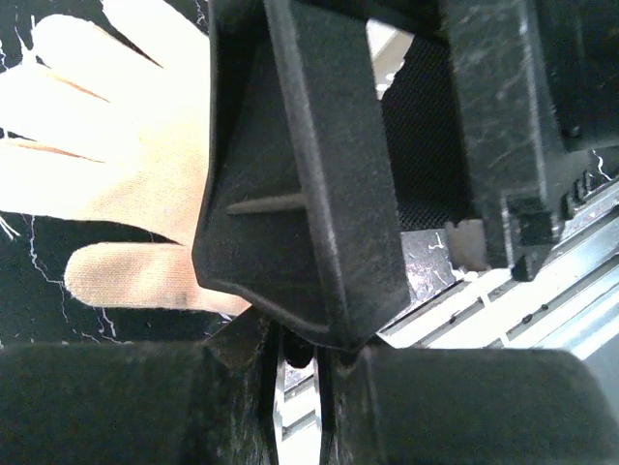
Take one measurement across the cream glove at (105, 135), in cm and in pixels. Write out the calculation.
True size ≈ 14.2 cm
Opposite edges: (89, 24), (131, 306)
Apparent size = √((131 − 89)² + (306 − 24)²) = 285 px
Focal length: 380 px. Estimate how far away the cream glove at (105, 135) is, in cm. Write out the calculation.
Distance = focal length × true size / apparent size = 380 × 14.2 / 285 = 18.9 cm
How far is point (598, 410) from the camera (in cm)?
3.2
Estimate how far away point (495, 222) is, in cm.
6.1
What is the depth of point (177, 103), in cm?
20.1
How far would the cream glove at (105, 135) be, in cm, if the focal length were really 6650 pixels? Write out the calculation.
Distance = focal length × true size / apparent size = 6650 × 14.2 / 285 = 331.3 cm
